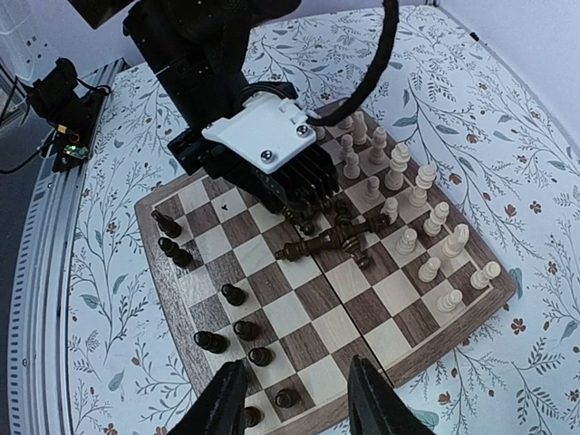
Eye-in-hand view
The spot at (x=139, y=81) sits 50 centimetres from the camera.
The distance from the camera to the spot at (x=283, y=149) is 16 centimetres.
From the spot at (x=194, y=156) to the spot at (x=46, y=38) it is 65 centimetres.
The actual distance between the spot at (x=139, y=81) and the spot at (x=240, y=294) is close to 47 centimetres.
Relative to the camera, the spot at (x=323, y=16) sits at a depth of 52 centimetres.
